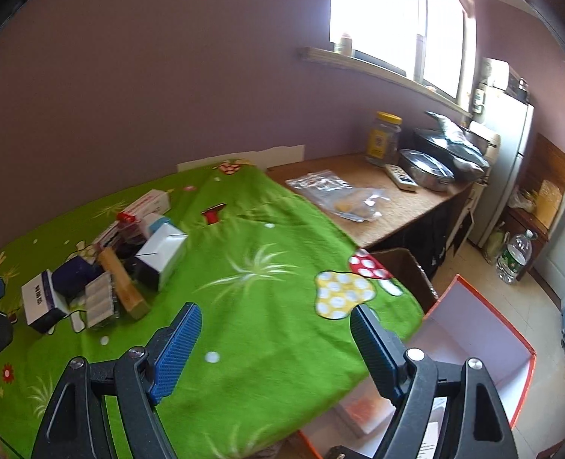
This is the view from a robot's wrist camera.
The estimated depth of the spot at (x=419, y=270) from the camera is 46 cm.
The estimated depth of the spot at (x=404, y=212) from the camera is 42 cm.
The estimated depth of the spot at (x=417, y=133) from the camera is 67 cm.
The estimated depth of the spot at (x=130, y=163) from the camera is 35 cm.
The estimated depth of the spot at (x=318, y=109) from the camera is 51 cm.
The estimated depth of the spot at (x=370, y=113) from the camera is 61 cm.
